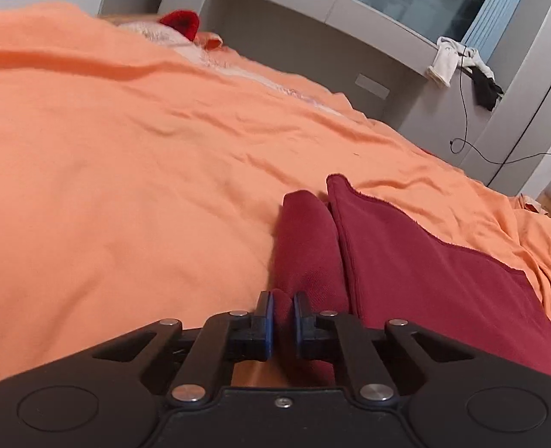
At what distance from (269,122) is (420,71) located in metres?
1.495

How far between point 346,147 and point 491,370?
19.50 inches

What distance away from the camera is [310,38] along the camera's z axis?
1945mm

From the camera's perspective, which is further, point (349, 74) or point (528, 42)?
point (349, 74)

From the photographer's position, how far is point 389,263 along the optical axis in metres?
0.242

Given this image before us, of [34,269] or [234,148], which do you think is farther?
[234,148]

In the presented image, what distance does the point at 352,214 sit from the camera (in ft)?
0.924

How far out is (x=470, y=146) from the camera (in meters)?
1.651

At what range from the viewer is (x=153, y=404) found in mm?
57

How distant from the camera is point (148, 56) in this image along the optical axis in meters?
0.449

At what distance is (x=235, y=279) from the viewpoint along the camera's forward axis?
0.181 metres

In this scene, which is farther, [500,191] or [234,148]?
[500,191]

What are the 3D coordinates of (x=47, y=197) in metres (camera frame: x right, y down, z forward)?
(-0.121, -0.014, 0.138)

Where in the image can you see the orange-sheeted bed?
[108, 193]

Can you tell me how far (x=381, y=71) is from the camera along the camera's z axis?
1993 millimetres

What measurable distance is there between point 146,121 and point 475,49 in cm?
210.7

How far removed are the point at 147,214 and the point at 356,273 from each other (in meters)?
0.133

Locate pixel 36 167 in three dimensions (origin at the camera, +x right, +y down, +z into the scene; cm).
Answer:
(-14.0, -3.3, 14.8)
